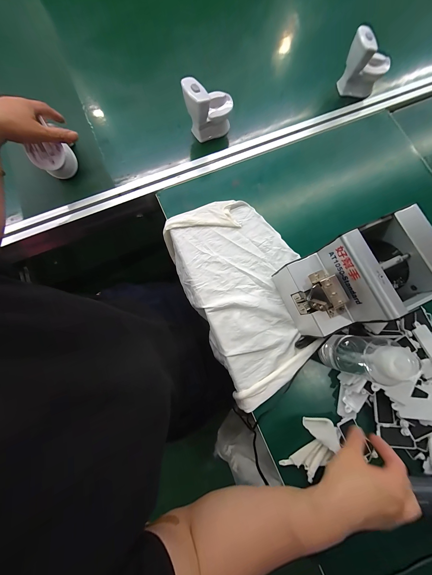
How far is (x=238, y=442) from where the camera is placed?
746 mm

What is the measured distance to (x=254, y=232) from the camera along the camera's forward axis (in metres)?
0.41

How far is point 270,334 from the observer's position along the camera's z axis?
0.37 meters

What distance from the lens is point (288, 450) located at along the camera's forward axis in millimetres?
336

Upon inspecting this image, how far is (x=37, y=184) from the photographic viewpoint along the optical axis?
1.06 metres

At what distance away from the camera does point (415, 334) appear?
358 millimetres

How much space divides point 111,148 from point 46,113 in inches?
31.85

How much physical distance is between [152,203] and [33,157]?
0.21m

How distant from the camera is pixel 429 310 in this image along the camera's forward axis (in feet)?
1.27

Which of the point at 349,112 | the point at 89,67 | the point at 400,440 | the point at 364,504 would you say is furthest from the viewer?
the point at 89,67

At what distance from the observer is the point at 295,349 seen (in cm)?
37.2

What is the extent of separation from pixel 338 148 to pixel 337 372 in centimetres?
56.3

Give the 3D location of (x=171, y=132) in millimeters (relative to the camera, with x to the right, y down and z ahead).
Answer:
(-216, -746, 960)

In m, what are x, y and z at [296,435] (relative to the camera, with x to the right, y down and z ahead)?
(0.138, 0.253, 0.342)

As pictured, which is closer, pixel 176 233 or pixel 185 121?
pixel 176 233

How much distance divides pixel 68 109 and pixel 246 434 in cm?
146.2

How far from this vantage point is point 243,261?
402 mm

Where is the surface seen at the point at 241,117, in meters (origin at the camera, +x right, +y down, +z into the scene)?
(0.129, -0.869, 1.019)

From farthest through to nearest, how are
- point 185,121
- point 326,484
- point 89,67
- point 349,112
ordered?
point 185,121, point 89,67, point 349,112, point 326,484

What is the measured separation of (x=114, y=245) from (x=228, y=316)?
84.8cm

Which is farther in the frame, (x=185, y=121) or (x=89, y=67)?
(x=185, y=121)

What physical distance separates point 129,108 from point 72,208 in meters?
0.68

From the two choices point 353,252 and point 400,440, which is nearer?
point 353,252
